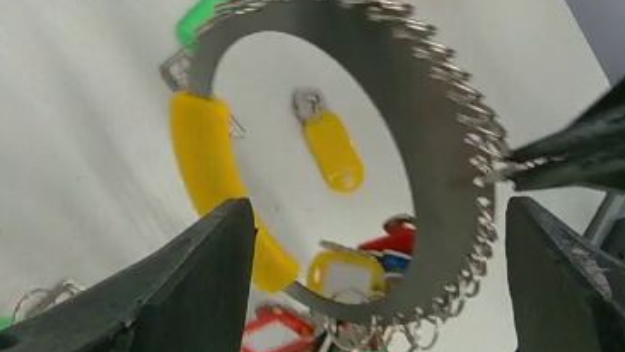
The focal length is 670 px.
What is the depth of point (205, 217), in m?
0.13
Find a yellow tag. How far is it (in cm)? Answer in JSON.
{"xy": [337, 272], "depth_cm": 22.5}
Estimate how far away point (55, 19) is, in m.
0.29
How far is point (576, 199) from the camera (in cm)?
57.2
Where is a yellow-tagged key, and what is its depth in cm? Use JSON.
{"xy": [337, 159], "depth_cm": 37.0}
